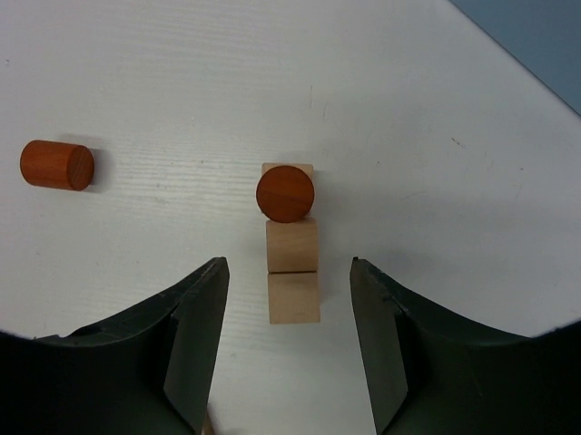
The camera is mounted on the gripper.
Quick sanity check: the loose red cylinder at (57, 165) more than 5 inches out from the camera? Return JSON.

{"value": true}

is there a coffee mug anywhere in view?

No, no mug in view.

Judge whether the wood block tower at (292, 246) lies more than 20 inches away from the camera. Return JSON.

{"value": false}

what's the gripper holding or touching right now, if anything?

It doesn't appear to be holding anything, as the black fingers are open with a gap between them.

What distance separates the wood block tower at (292, 246) from the loose red cylinder at (57, 165) in inches? Return JSON.

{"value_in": 5.8}

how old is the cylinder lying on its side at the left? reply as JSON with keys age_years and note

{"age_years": null, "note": "can't tell age from a photo"}

